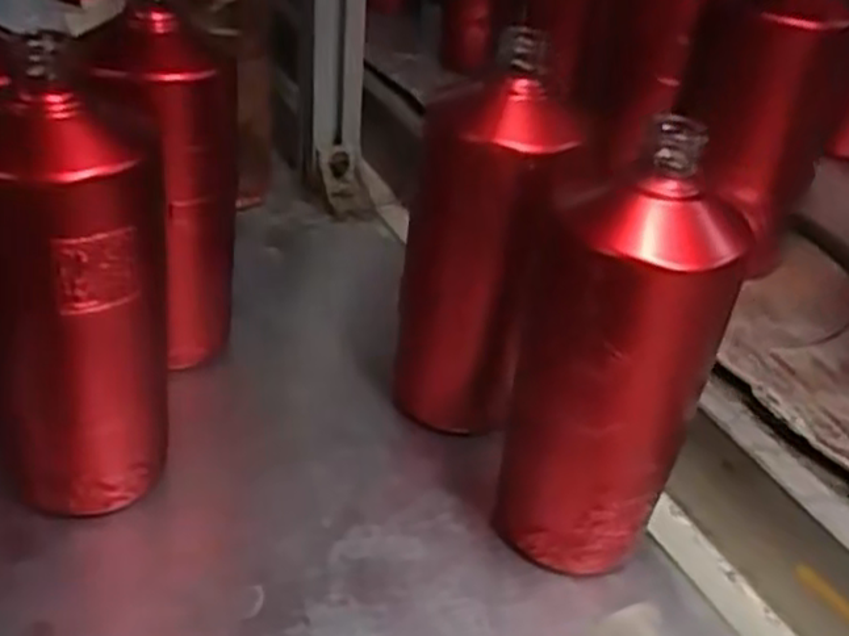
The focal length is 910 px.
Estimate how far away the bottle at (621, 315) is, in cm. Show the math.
Opposite edges: (682, 116), (566, 572)
Actual size ≈ 21.1 cm
Apparent size = sqrt((682 - 566)^2 + (572 - 116)^2) = 471 px
Depth = focal length * actual size / apparent size = 910 * 21.1 / 471 = 40.8 cm
